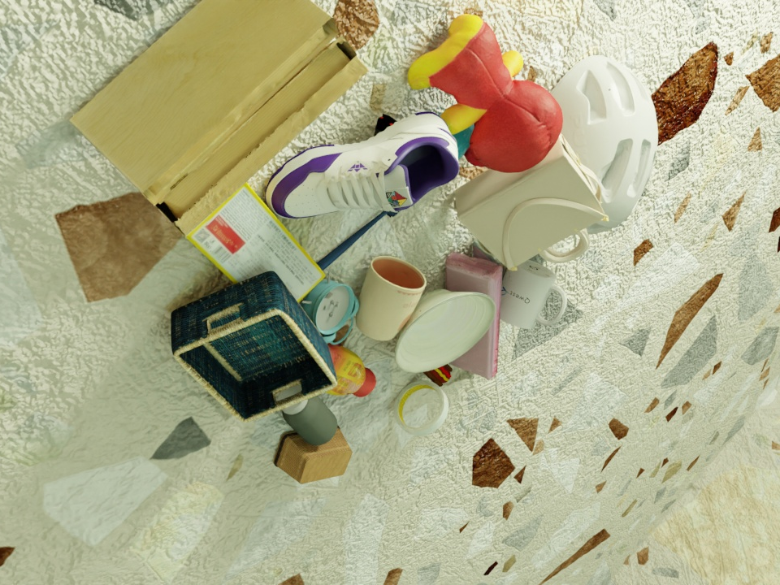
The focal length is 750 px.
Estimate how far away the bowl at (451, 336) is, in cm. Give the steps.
Endpoints: (401, 331), (487, 331)
Actual span ≈ 13.3 cm
Span in pixels = 487 − 401 = 86 px
Distance from the camera = focal length × actual span ÷ span in pixels = 750 × 13.3 ÷ 86 = 116.0 cm
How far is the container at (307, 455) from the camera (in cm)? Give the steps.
Endpoints: (275, 456), (351, 456)
Actual span ≈ 11.9 cm
Span in pixels = 351 − 275 = 76 px
Distance from the camera = focal length × actual span ÷ span in pixels = 750 × 11.9 ÷ 76 = 117.4 cm
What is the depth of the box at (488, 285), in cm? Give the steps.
Endpoints: (474, 256), (468, 372)
Actual span ≈ 19.1 cm
Span in pixels = √((474 − 468)² + (372 − 256)²) = 116 px
Distance from the camera = focal length × actual span ÷ span in pixels = 750 × 19.1 ÷ 116 = 123.5 cm
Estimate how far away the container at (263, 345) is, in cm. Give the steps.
Endpoints: (191, 375), (312, 322)
Actual span ≈ 16.7 cm
Span in pixels = √((312 − 191)² + (375 − 322)²) = 132 px
Distance from the camera = focal length × actual span ÷ span in pixels = 750 × 16.7 ÷ 132 = 94.9 cm
